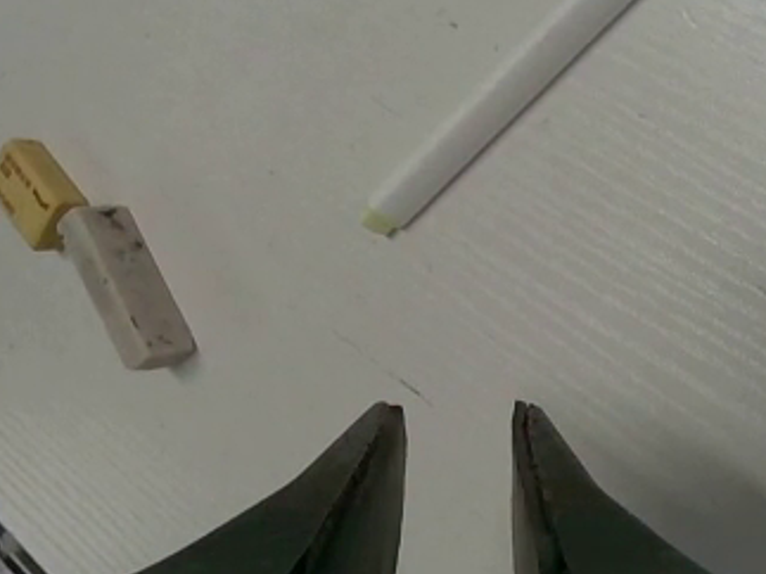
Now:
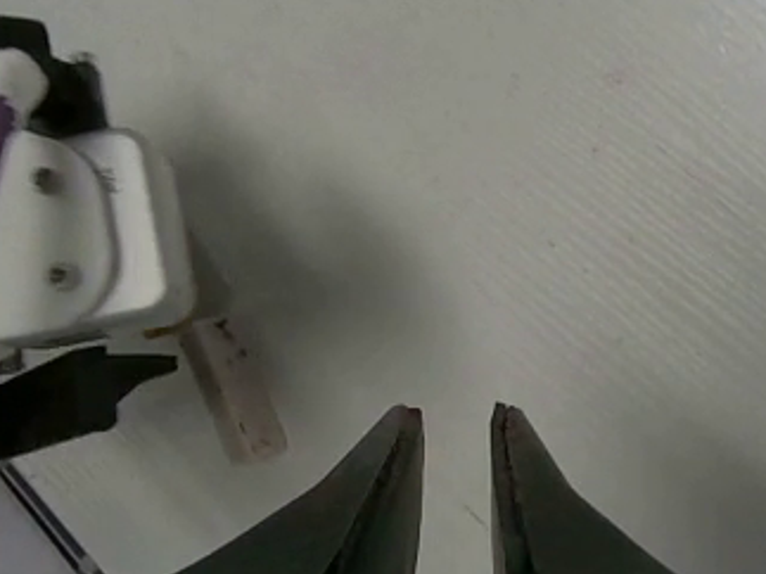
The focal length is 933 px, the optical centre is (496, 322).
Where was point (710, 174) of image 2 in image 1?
out of view
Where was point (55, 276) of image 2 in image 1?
out of view
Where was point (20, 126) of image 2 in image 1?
out of view
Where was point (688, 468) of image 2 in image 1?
[646, 259]
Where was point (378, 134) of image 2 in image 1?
out of view
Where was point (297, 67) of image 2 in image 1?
out of view
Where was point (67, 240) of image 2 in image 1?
out of view
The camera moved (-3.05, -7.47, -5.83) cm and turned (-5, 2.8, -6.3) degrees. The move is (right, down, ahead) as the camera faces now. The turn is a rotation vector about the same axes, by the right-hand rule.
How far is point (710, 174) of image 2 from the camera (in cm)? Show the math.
Same point in image 1: out of view, so can't triangulate
Depth by eye ≈ 26.4 cm
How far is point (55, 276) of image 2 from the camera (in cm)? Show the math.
Same point in image 1: out of view, so can't triangulate
Depth by eye ≈ 19.0 cm
